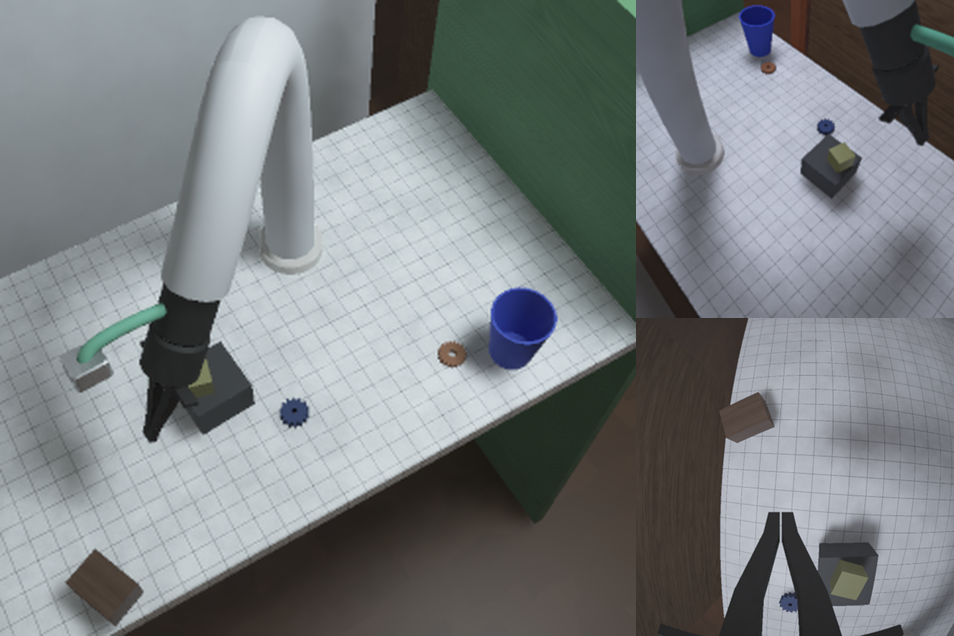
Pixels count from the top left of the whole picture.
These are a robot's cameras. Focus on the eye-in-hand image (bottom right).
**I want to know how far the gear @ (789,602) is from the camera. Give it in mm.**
251 mm

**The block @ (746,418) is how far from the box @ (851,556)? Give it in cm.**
22.6 cm

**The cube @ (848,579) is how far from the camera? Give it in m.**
0.171 m

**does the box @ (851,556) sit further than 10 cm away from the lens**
Yep

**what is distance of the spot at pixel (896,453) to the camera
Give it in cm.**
24.9 cm

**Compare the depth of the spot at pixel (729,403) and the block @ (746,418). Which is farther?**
The spot at pixel (729,403)

